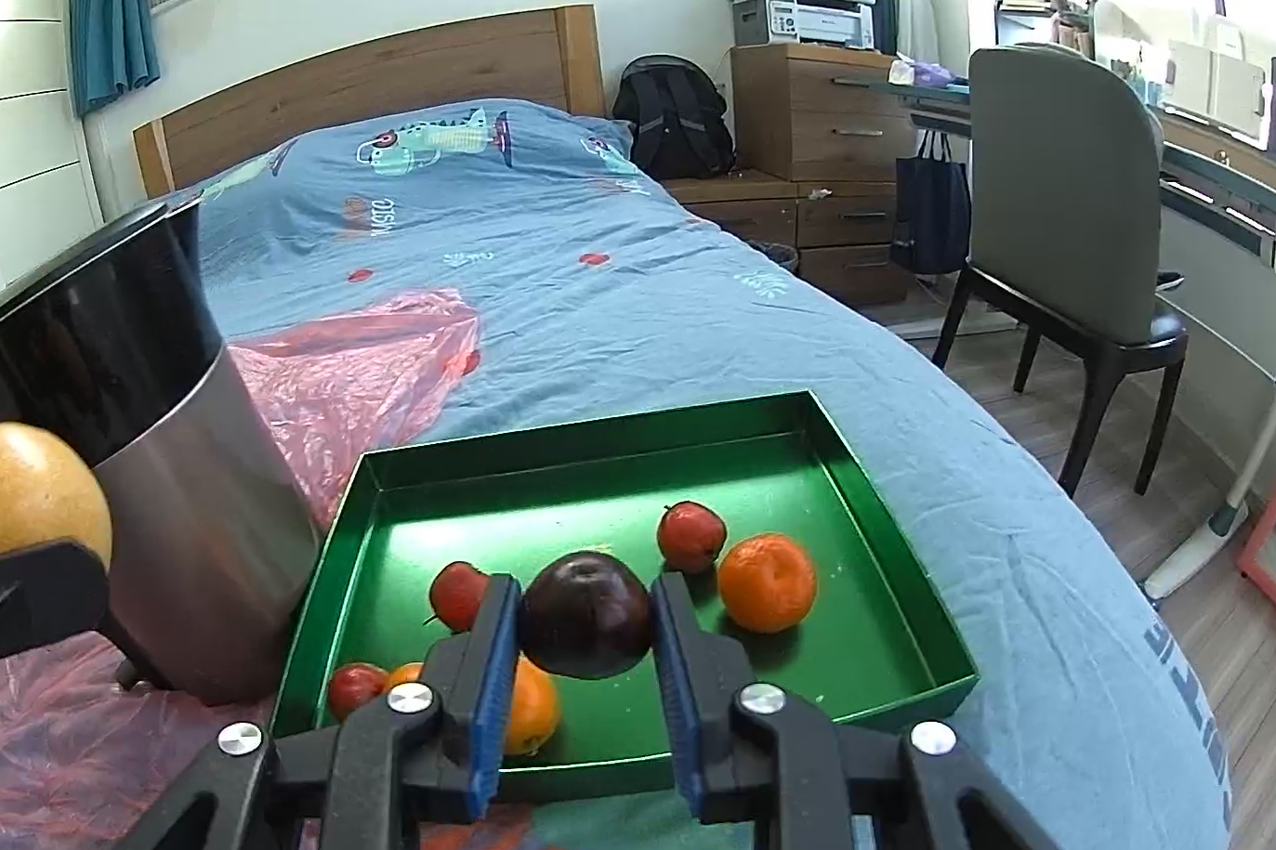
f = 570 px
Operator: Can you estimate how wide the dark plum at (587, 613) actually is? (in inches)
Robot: 1.0 inches
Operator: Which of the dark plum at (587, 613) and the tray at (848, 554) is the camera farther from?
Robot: the tray
